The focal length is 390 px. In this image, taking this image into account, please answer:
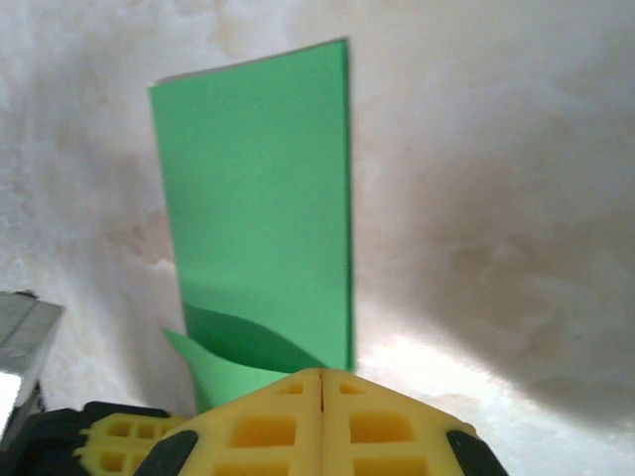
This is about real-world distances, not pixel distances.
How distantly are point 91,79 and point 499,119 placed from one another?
8.11 inches

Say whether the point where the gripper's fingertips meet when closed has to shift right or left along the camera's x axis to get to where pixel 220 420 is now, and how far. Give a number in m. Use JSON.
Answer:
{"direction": "left", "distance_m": 0.017}

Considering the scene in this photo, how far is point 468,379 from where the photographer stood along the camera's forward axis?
0.101 metres

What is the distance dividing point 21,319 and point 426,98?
0.149m

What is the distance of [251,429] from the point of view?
7.2 centimetres

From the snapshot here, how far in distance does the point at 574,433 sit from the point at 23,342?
161 mm

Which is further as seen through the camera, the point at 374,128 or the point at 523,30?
the point at 374,128

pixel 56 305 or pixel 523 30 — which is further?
pixel 56 305

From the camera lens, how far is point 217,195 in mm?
149

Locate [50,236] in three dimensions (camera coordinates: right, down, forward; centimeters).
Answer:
(-20.5, -0.4, 29.6)

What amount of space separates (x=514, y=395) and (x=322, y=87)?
95 mm

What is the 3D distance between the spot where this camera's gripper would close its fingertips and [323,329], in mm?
37

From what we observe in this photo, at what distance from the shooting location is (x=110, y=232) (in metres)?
0.224

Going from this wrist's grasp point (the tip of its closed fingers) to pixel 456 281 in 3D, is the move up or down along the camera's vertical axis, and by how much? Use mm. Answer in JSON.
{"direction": "up", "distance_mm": 26}

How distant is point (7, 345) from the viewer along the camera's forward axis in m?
0.125

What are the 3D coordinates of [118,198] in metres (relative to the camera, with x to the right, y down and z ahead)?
(-0.107, -0.023, 0.209)

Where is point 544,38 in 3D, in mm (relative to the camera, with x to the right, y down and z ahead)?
(45, -40, 76)

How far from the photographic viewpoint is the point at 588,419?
0.084 meters

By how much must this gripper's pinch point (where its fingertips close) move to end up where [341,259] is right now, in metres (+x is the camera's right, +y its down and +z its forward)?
(0.007, -0.030, 0.026)

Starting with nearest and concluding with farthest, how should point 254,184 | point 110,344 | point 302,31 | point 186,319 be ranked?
point 302,31
point 254,184
point 186,319
point 110,344

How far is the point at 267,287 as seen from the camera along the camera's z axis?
5.61 inches

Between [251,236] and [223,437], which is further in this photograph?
[251,236]

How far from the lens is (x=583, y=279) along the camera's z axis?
0.080 meters

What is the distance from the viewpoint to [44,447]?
160 millimetres

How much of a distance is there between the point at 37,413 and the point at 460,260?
20.4 cm

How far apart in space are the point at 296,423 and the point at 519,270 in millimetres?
59

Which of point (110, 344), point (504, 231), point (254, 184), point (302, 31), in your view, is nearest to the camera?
point (504, 231)
